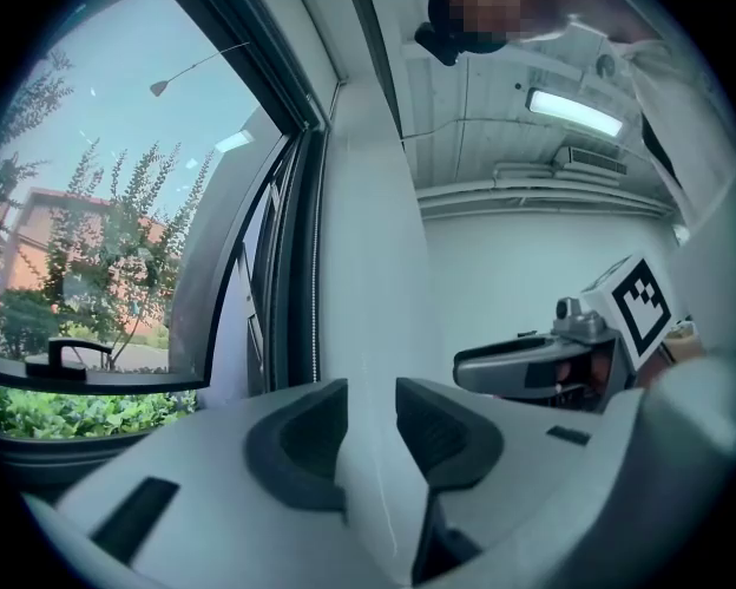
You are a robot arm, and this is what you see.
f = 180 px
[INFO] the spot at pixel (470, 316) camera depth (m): 1.7
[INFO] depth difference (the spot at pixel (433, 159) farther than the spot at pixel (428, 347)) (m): 1.2
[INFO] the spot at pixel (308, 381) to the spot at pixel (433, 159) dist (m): 2.1
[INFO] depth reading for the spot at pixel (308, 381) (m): 0.3
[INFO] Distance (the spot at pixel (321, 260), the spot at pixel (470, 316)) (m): 1.7
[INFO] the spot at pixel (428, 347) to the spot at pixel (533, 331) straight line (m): 2.0
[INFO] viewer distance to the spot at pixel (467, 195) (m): 1.6
